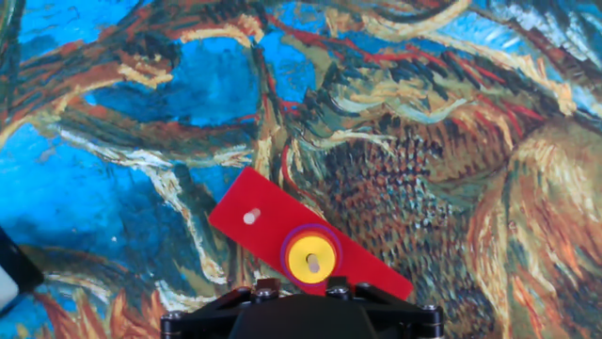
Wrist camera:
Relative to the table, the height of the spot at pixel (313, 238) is 41 millimetres.
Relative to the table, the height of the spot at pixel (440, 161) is 0 millimetres.
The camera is 381 millimetres above the table.
